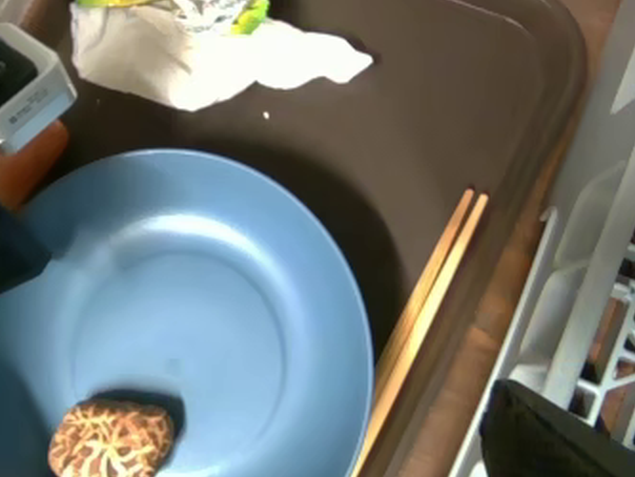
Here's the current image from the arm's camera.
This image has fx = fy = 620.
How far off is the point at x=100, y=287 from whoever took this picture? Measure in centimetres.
It's roughly 32.6 centimetres from the lens.
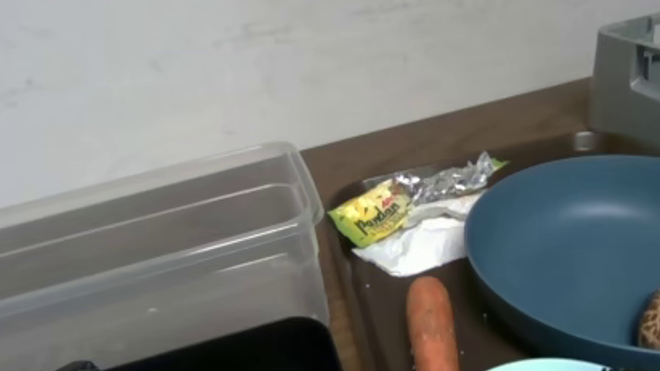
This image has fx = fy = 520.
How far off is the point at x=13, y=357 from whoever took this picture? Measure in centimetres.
It's roughly 28.8 centimetres from the lens.
